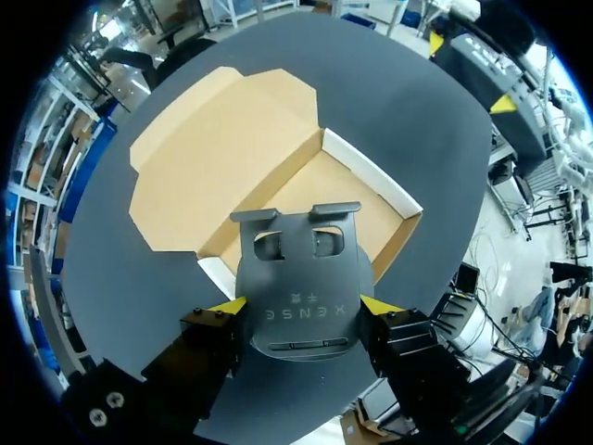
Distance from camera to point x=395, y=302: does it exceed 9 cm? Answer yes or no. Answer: Yes
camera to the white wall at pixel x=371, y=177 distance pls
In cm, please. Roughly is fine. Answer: The camera sees the white wall at pixel x=371, y=177 at a depth of 21 cm.
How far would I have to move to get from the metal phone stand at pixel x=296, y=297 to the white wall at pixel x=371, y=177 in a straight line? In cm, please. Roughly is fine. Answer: A string stretched from the metal phone stand at pixel x=296, y=297 to the white wall at pixel x=371, y=177 would measure 17 cm.
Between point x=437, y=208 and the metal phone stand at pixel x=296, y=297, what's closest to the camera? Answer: Measured from the camera, the closer of point x=437, y=208 and the metal phone stand at pixel x=296, y=297 is the metal phone stand at pixel x=296, y=297.
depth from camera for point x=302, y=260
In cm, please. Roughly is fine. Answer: From the lens, point x=302, y=260 is about 10 cm away.
